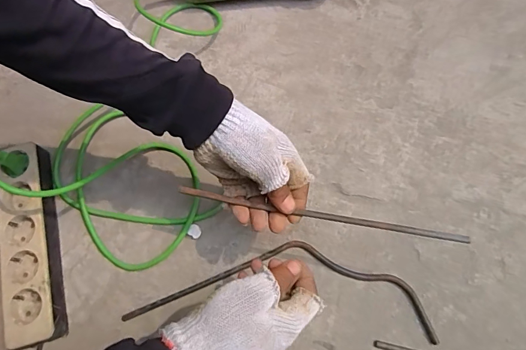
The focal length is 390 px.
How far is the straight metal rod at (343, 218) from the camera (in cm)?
39.4
